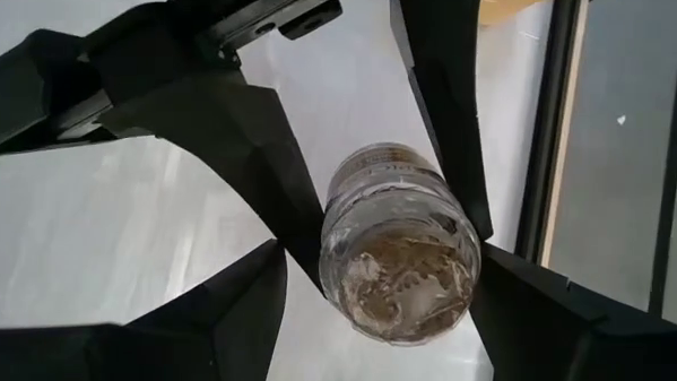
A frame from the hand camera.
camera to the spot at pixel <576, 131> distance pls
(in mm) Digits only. 1436
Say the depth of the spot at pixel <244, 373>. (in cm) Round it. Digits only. 7
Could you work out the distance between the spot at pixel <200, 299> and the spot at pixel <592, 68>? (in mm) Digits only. 1833
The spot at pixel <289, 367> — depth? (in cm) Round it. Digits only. 33
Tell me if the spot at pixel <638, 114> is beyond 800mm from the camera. yes
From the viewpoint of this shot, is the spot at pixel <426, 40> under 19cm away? yes
